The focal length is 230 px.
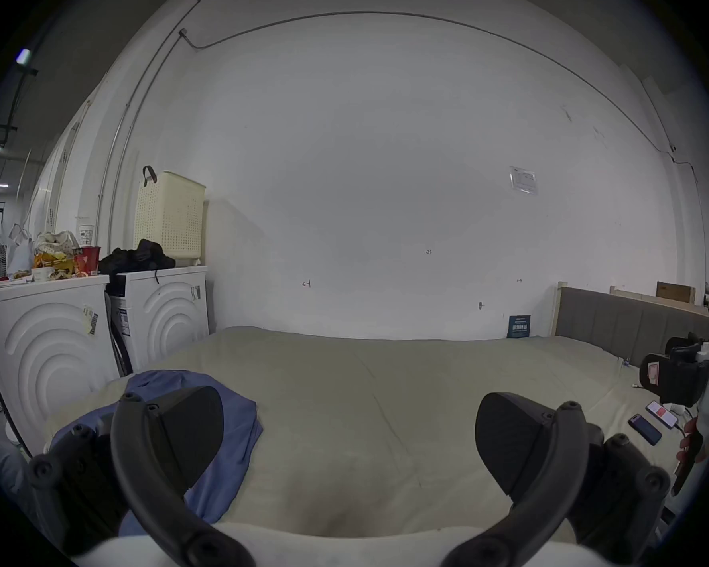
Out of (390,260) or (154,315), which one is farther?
(390,260)

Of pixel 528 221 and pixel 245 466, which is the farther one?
pixel 528 221

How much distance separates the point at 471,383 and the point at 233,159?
1704mm

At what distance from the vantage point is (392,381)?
0.686 meters

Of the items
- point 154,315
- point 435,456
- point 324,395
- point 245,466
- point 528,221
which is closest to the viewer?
point 245,466

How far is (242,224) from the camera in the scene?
1.204m

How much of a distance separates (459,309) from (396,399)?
76.7 centimetres

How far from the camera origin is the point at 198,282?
3.420 ft

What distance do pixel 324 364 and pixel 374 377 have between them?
201 millimetres

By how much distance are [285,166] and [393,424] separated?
1.320m

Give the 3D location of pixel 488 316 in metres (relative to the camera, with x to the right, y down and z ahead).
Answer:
(0.773, 0.190, 1.150)

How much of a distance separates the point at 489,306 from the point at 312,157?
1.324 m

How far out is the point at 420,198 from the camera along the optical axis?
112.7cm

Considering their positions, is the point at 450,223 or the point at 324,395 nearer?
the point at 324,395

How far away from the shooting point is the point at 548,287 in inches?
43.53

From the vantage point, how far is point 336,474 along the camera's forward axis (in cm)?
31.6

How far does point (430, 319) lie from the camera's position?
46.11 inches

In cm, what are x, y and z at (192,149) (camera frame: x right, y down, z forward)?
(-118.1, -98.7, 117.8)

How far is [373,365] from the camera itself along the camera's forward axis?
2.676 ft

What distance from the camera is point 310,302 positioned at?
1.209 metres

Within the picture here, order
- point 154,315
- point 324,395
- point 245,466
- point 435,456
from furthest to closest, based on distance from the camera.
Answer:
point 154,315
point 324,395
point 435,456
point 245,466

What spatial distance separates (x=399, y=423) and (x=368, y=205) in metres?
1.012

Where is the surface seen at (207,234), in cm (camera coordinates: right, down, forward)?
(-93.7, -31.7, 122.4)
